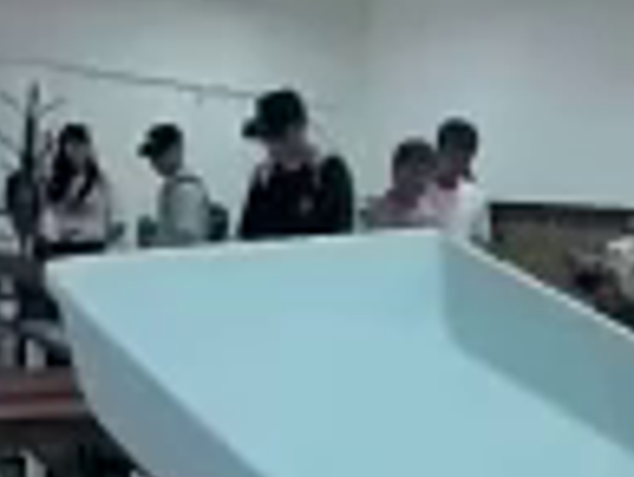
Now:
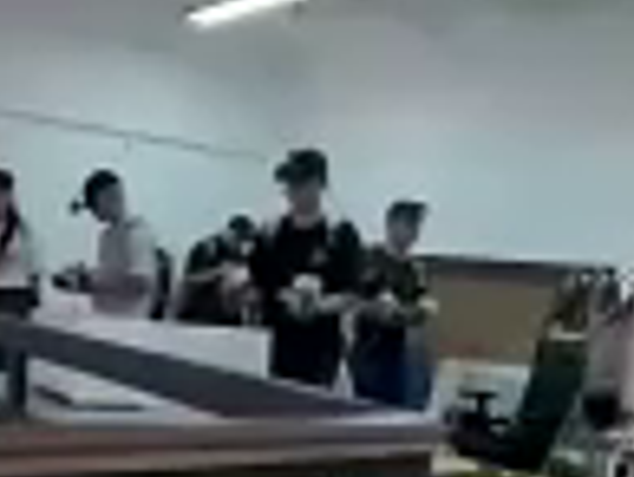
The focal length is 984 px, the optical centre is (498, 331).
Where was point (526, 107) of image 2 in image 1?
[589, 51]
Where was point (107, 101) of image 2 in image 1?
[181, 53]
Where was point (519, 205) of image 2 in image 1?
[586, 149]
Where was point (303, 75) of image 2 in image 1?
[372, 22]
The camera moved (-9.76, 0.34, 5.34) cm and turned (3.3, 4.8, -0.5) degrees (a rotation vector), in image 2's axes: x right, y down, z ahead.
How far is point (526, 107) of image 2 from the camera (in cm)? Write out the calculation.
Same point in image 1: (589, 51)
Lens distortion: too large to triangulate
Estimated depth: about 576.5 cm
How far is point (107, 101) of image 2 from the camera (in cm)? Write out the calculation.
Same point in image 1: (181, 53)
Lens distortion: too large to triangulate
Estimated depth: about 612.4 cm
